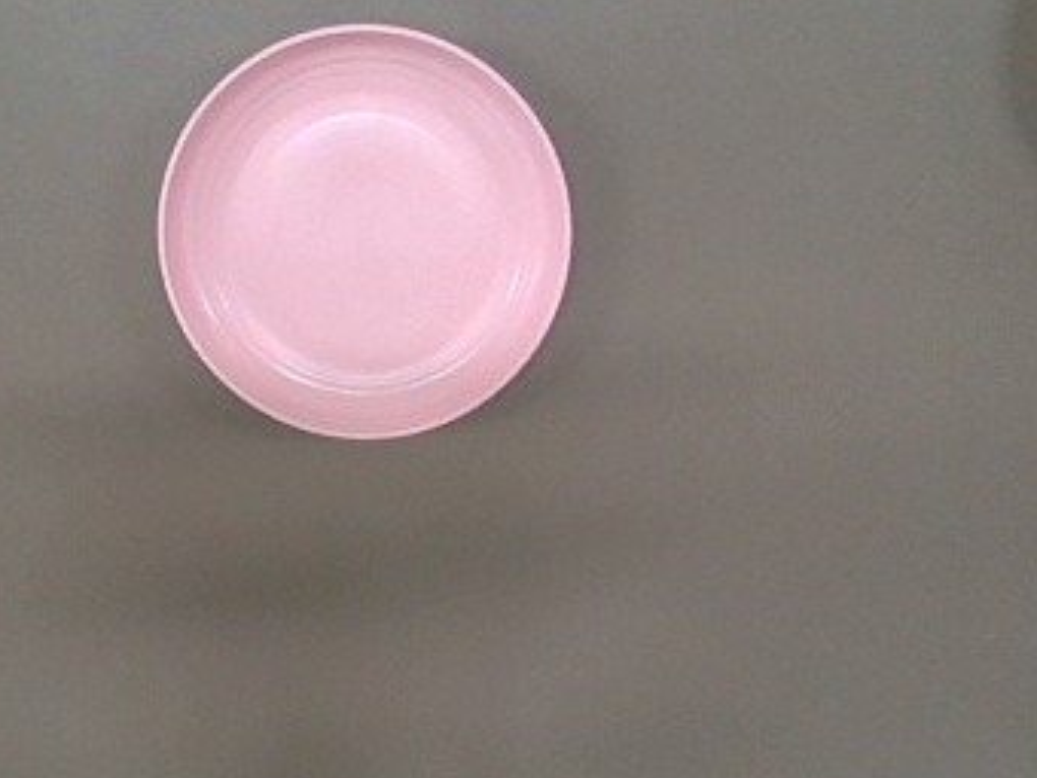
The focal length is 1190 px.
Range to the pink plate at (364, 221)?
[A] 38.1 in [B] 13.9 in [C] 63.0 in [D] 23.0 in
D
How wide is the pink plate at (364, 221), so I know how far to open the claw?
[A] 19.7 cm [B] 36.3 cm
A
